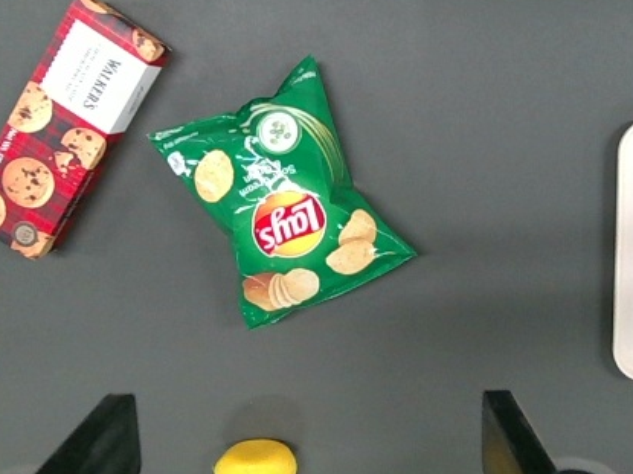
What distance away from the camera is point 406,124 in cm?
53.2

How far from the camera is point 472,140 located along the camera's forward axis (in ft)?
1.747

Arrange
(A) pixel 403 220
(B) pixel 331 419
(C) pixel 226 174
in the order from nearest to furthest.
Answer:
(C) pixel 226 174 < (A) pixel 403 220 < (B) pixel 331 419

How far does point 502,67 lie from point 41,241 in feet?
1.439

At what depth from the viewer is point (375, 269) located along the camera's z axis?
0.533 metres

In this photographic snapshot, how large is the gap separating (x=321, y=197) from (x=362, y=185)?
2.32 inches

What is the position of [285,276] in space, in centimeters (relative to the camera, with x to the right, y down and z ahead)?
(-2.6, 3.5, 53.0)

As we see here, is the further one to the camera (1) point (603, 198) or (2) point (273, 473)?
(2) point (273, 473)

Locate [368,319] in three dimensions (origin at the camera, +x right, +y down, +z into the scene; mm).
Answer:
(51, 79, 578)

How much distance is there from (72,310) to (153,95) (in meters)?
0.225

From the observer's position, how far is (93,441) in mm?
124

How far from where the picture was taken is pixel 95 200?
0.566m

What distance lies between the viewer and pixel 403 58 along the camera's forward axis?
1.703ft

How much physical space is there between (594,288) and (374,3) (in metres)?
0.339

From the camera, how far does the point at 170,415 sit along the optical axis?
2.009 feet

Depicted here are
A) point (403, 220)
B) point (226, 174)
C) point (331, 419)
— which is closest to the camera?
point (226, 174)

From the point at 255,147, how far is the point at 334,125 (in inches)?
2.98

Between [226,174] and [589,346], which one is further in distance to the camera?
[589,346]

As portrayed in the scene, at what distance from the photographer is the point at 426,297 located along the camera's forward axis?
1.869 feet

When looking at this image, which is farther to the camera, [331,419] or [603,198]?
[331,419]

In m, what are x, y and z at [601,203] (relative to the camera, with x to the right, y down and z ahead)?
(0.268, -0.031, 0.539)

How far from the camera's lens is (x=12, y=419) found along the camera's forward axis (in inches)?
24.36

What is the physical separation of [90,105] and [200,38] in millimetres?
111
